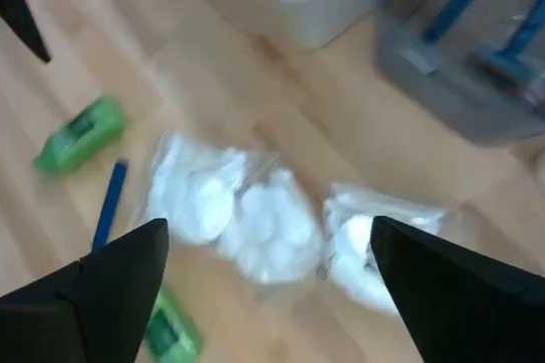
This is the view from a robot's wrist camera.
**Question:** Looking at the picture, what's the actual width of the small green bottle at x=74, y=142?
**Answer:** 3.6 cm

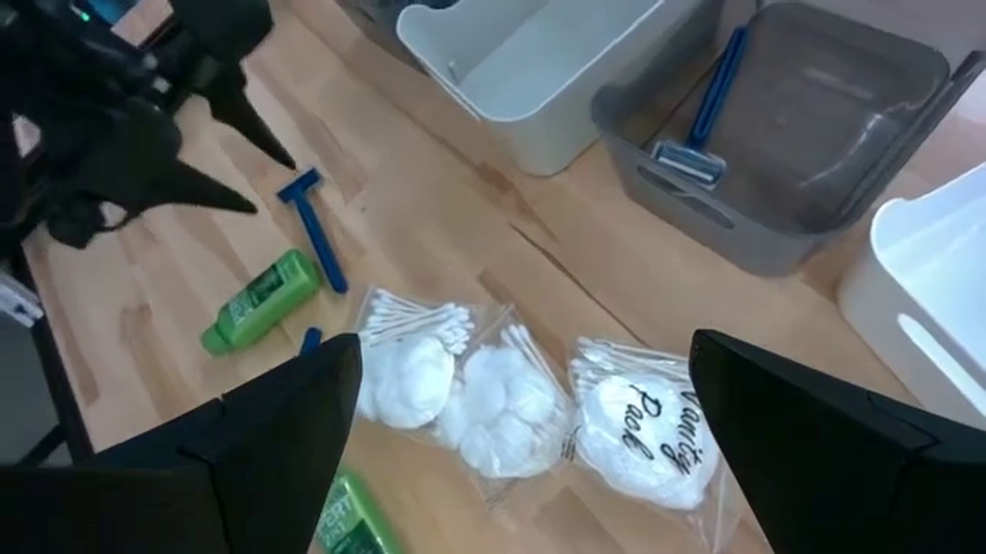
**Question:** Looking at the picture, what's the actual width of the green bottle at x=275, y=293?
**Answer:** 3.5 cm

